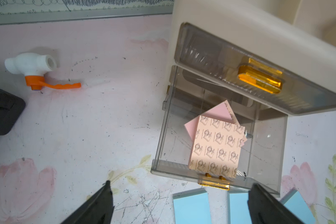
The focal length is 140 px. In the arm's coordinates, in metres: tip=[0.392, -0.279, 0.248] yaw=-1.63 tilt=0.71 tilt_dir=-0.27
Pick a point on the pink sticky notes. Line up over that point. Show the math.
Pink sticky notes: at (216, 147)
Going straight down, the gripper lands at: (163, 161)
Offset right in the picture ≈ 0.077 m
Offset up in the picture ≈ 0.028 m
Picture right, in the arm's axes = (cos(yaw), sin(yaw)) = (cos(-1.63), sin(-1.63)) = (-0.059, -0.998)
Picture up, in the arm's axes = (-sin(yaw), cos(yaw)) = (0.998, -0.059)
Move = offset right × picture right + offset up × picture up = 0.077 × (-0.059, -0.998) + 0.028 × (0.998, -0.059) = (0.023, -0.078) m
Goal = tip + move = (0.392, -0.279) + (0.023, -0.078) = (0.415, -0.357) m
Length of the move = √(0.023² + (-0.078)²) = 0.081 m
Lined up before the move (within 0.02 m)? 0.081 ≥ 0.02, so no
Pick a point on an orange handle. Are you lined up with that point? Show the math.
Orange handle: at (62, 86)
Going straight down, the gripper lands at: (163, 161)
Offset right in the picture ≈ -0.211 m
Offset up in the picture ≈ 0.143 m
Picture right, in the arm's axes = (cos(yaw), sin(yaw)) = (cos(-1.63), sin(-1.63)) = (-0.059, -0.998)
Picture up, in the arm's axes = (-sin(yaw), cos(yaw)) = (0.998, -0.059)
Move = offset right × picture right + offset up × picture up = -0.211 × (-0.059, -0.998) + 0.143 × (0.998, -0.059) = (0.155, 0.202) m
Goal = tip + move = (0.392, -0.279) + (0.155, 0.202) = (0.547, -0.077) m
Length of the move = √(0.155² + 0.202²) = 0.255 m
Lined up (within 0.02 m)? 0.255 ≥ 0.02, so no
